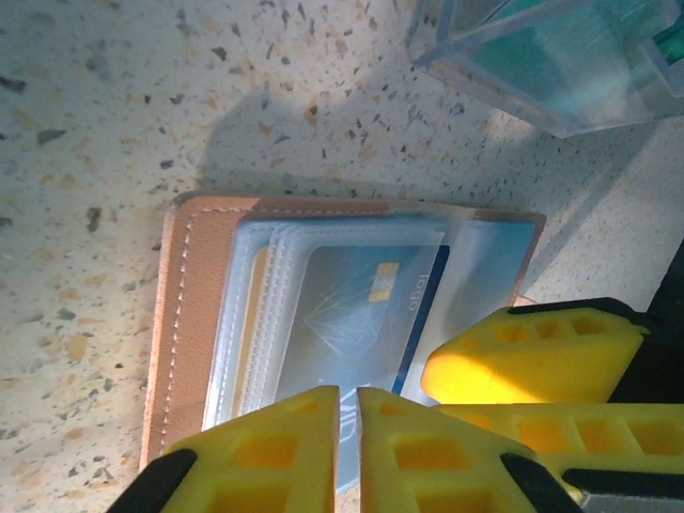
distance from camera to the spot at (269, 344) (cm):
9.1
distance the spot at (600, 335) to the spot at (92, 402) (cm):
13.3
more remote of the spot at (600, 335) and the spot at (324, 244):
spot at (600, 335)
